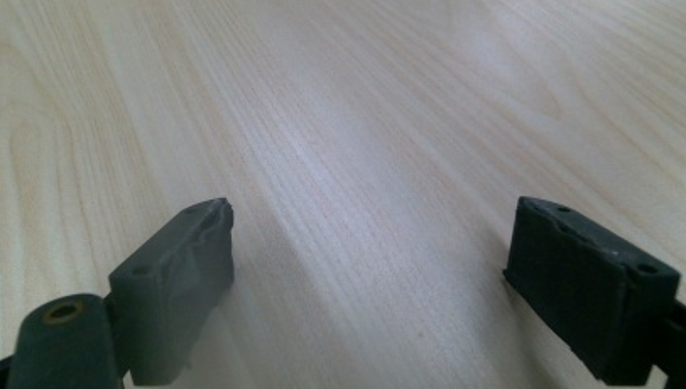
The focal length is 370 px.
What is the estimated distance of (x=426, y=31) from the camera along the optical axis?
0.513 feet

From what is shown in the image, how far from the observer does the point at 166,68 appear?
14.5cm

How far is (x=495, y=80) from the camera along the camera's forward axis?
0.142 m

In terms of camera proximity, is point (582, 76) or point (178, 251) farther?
point (582, 76)

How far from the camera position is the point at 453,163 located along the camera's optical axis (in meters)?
0.123

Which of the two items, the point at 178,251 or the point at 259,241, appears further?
the point at 259,241

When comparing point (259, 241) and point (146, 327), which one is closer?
point (146, 327)

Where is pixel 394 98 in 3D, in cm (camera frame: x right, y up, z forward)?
(1.9, 3.6, 13.7)

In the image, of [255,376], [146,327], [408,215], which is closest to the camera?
[146,327]

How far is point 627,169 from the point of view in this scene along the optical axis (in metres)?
0.122

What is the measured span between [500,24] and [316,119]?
0.094 meters

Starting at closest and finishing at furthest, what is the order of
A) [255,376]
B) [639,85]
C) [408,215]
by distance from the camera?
1. [255,376]
2. [408,215]
3. [639,85]

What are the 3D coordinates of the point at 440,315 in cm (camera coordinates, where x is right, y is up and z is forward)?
(2.6, -3.3, 9.9)

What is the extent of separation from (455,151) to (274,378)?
0.089 m

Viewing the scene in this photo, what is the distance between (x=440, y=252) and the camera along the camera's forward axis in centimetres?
10.7

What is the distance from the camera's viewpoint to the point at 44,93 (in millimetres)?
139

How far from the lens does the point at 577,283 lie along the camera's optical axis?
0.066 m

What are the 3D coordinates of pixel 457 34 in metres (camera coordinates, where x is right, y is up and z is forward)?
(0.048, 0.067, 0.155)

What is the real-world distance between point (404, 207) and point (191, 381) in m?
0.075

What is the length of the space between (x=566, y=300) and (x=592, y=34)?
0.453 ft

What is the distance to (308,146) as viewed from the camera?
0.415 feet

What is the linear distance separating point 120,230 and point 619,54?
195 mm

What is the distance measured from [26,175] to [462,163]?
0.146m
